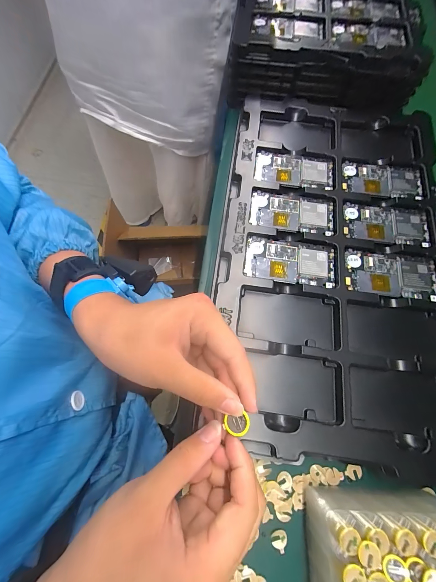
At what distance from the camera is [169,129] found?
24.62 inches

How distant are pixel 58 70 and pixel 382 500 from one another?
1483 millimetres

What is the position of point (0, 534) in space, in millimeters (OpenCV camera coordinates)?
(-161, 180, 185)

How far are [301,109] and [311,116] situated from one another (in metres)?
0.02

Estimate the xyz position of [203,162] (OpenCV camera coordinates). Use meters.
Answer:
(-0.050, -0.451, 0.883)

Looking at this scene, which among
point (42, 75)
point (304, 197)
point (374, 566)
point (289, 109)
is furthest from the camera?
point (42, 75)

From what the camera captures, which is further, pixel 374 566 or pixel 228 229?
pixel 228 229

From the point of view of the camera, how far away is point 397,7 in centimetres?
46.8

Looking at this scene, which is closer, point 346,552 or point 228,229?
point 346,552

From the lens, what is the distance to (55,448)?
0.23 metres

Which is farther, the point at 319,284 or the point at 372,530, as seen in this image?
the point at 319,284

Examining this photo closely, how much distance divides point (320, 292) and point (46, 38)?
1.22 meters

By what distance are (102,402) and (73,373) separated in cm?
6.6

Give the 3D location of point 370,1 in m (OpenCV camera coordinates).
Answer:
(0.292, -0.552, 0.479)

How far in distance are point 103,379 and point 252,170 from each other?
379 millimetres

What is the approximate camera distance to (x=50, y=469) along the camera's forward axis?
0.748 ft

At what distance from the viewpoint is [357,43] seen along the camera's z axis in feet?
1.40

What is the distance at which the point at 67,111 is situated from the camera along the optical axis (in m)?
1.11

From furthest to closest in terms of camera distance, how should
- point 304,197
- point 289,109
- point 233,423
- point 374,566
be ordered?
1. point 289,109
2. point 304,197
3. point 374,566
4. point 233,423

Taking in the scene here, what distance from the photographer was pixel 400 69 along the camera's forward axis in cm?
41.4

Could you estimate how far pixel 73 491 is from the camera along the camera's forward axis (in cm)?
25.6

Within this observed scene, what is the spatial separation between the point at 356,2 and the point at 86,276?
70.4 cm

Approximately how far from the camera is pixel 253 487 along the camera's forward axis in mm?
172
